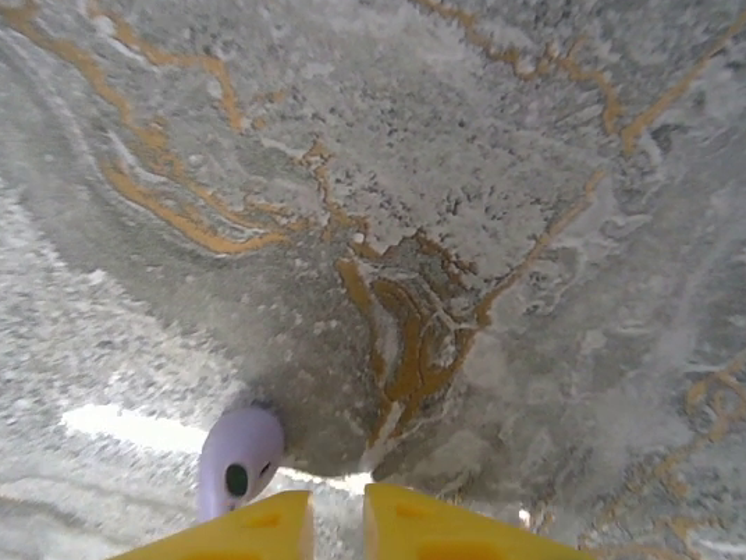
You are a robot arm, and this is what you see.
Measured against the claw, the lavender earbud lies left.
